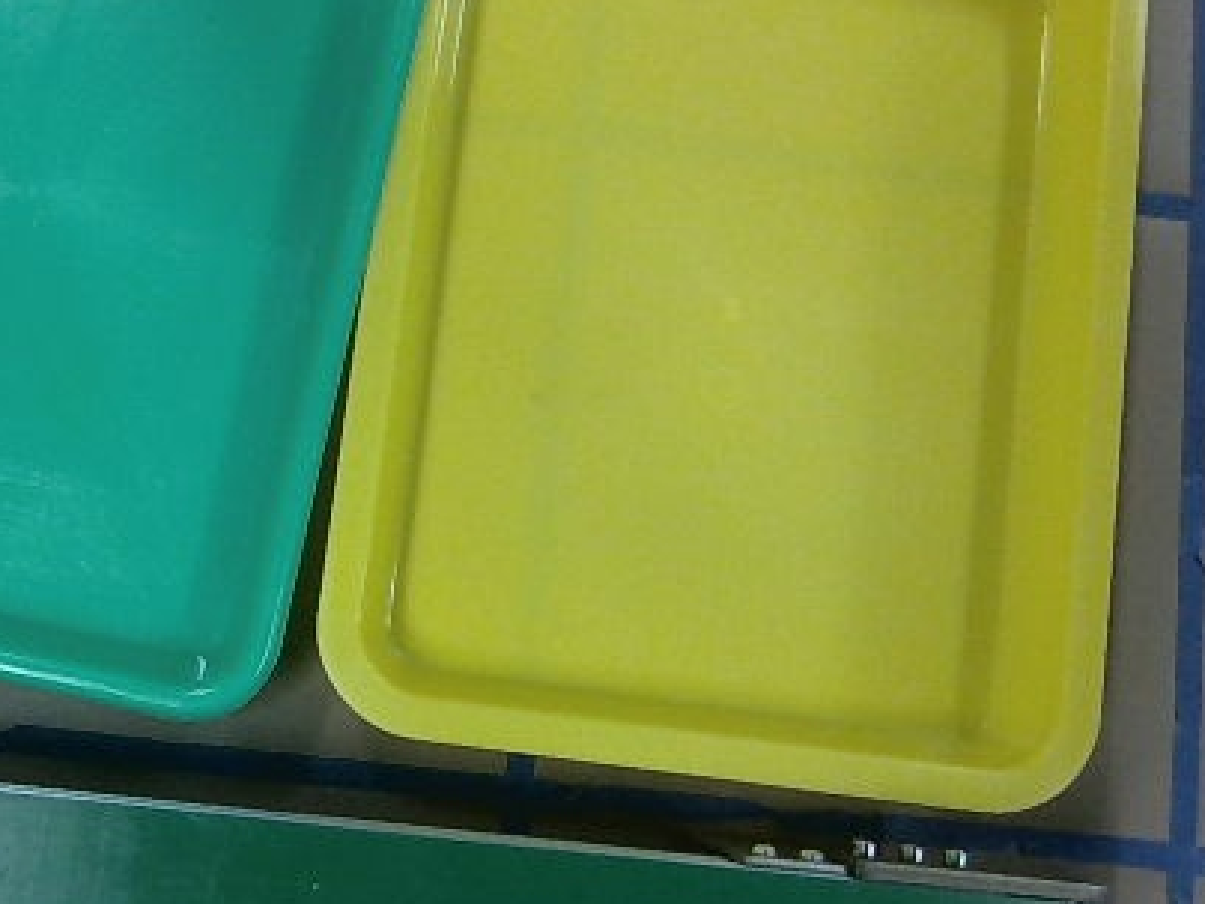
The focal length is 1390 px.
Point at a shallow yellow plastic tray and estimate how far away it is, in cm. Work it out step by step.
Pixel: (729, 484)
Edge pixels: (373, 256), (1124, 355)
Span in the image = √((1124 - 373)² + (355 - 256)²) = 757 px
Real span ≈ 25.8 cm
Distance from the camera = focal length · real span / span in the image = 1390 · 25.8 / 757 = 47.4 cm
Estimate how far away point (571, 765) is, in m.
0.477
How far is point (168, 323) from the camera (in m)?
0.485
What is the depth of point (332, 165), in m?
0.486
